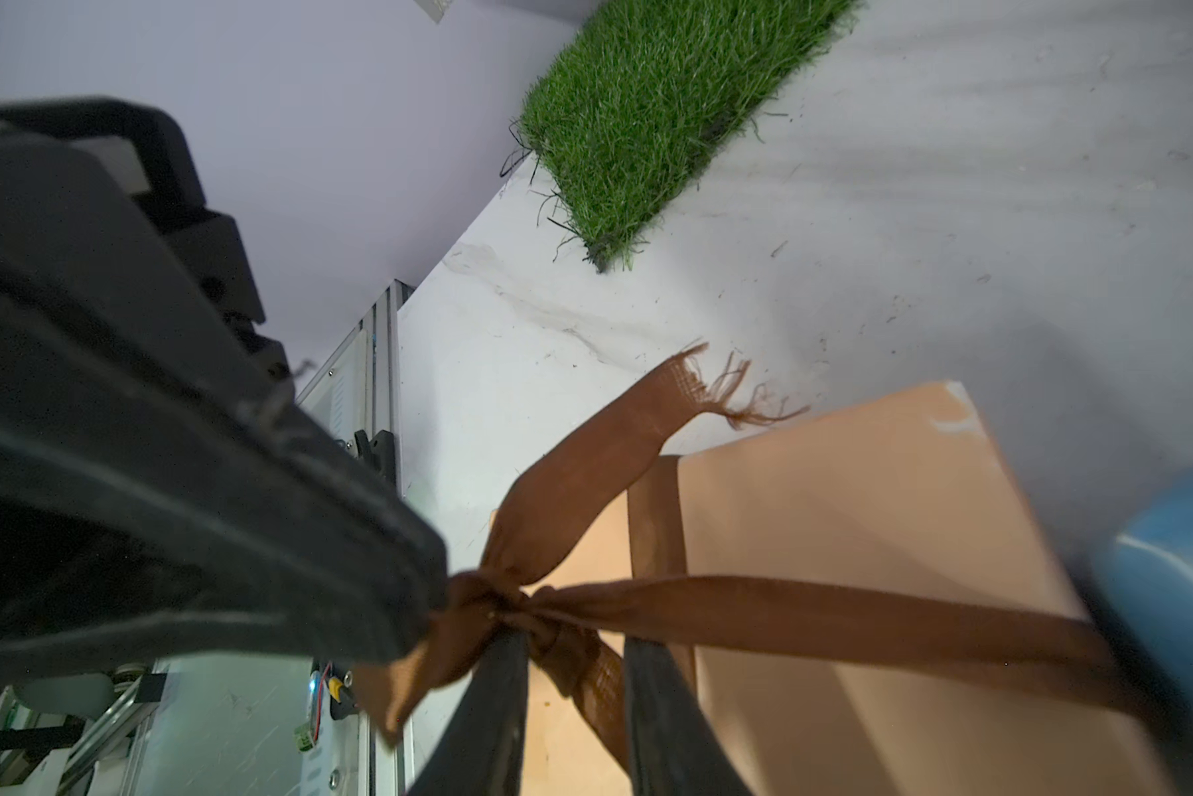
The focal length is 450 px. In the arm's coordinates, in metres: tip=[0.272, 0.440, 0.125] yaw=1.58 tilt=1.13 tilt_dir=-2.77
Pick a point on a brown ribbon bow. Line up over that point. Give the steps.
Brown ribbon bow: pixel (1022, 650)
Going straight down, the gripper lands at: (572, 643)
Error right in the picture ≈ 0.074 m
Error up in the picture ≈ -0.001 m
Picture right, in the arm's axes = (cos(yaw), sin(yaw)) = (cos(1.58), sin(1.58)) = (-0.009, 1.000)
Picture up, in the arm's axes = (-sin(yaw), cos(yaw)) = (-1.000, -0.009)
Move = error right × picture right + error up × picture up = 0.074 × (-0.009, 1.000) + (-0.001) × (-1.000, -0.009) = (0.000, 0.074) m
Target = tip + move = (0.272, 0.440) + (0.000, 0.074) = (0.272, 0.514) m
Distance to move = √(0.000² + 0.074²) = 0.074 m
Already lined up (within 0.02 m)? 0.074 ≥ 0.02, so no
